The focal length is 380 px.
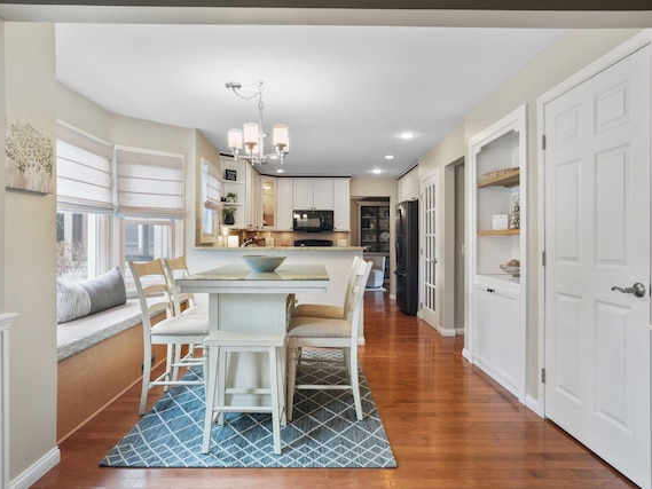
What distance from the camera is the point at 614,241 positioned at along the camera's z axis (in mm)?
1934

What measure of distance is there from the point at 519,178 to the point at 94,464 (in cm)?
325

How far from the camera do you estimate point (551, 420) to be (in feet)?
8.03

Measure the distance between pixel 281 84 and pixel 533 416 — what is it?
295 centimetres

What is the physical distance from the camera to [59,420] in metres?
2.11

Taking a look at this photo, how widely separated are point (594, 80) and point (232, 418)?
2821 millimetres

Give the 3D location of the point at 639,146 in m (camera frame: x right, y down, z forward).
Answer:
(1.43, -0.45, 1.78)

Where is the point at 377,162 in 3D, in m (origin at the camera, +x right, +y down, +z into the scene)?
(0.79, -1.28, 5.96)

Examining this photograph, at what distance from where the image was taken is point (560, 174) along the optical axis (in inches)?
91.9

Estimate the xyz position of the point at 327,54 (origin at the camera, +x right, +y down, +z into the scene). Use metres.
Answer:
(0.01, -1.24, 2.50)

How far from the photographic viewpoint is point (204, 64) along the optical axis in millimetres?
2633

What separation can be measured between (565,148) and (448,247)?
2.42 meters

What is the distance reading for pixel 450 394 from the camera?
112 inches

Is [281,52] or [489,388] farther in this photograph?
[489,388]

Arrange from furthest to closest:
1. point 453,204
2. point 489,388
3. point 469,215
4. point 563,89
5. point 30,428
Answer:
point 453,204 > point 469,215 > point 489,388 > point 563,89 > point 30,428

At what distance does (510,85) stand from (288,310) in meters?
2.37

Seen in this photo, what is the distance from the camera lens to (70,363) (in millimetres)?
2206

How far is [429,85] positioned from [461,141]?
4.19 feet

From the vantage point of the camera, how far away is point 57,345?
2152 mm

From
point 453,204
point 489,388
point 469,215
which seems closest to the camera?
point 489,388

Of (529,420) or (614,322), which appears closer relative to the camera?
(614,322)

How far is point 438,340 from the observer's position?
14.4ft

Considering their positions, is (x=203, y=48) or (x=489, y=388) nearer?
(x=203, y=48)
